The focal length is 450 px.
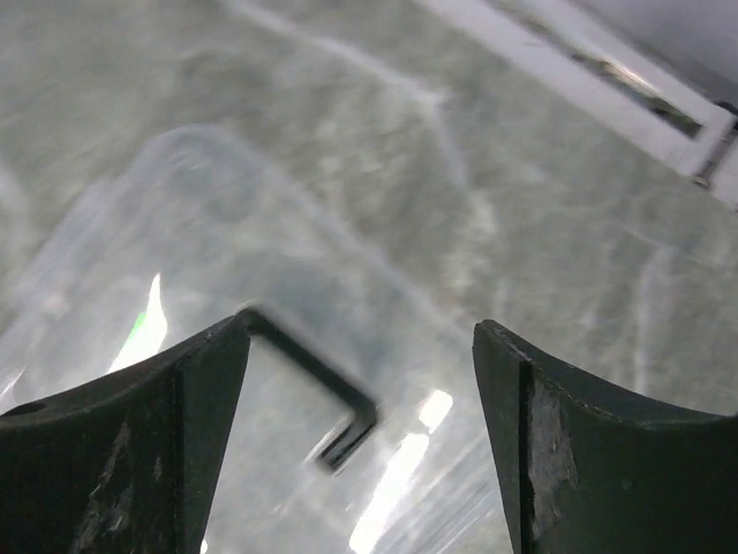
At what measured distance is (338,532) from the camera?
234 mm

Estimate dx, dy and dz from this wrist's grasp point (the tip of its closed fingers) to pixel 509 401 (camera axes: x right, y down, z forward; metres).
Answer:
(0.035, 0.014, -0.041)

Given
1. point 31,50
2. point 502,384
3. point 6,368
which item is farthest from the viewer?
point 6,368

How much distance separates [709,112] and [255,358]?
241 millimetres

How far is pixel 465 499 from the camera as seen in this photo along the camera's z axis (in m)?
0.232

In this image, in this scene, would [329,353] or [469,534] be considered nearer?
[329,353]

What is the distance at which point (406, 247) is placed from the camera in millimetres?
207

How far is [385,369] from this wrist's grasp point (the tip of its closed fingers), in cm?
7.4

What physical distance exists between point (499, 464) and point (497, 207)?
0.121m

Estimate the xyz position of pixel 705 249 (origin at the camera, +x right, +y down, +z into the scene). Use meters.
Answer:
(0.155, -0.011, 0.212)

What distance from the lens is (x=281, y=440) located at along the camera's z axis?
0.223 meters

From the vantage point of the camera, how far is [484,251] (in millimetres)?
209

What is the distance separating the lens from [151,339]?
0.211 m

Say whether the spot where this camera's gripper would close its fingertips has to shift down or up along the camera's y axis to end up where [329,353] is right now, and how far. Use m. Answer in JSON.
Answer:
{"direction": "down", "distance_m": 0.021}

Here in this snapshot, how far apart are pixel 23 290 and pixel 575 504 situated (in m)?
0.237

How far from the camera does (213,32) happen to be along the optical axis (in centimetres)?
18.8

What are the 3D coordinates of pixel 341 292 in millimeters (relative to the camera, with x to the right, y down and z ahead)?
(-16, 9, 210)

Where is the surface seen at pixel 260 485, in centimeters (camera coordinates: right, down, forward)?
(-5.9, 10.7, 22.7)

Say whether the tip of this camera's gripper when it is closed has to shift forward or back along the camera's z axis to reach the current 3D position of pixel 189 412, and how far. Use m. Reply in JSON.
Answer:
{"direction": "back", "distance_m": 0.045}

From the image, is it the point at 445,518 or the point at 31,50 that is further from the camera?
the point at 445,518

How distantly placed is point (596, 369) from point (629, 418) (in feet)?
0.564

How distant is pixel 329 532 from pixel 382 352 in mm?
102

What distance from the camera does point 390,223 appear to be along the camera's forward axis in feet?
0.671

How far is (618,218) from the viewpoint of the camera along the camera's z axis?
0.683 feet

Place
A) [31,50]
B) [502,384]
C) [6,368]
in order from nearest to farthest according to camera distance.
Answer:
1. [502,384]
2. [31,50]
3. [6,368]

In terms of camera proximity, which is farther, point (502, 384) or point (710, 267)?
point (710, 267)

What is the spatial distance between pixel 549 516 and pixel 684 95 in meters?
0.206
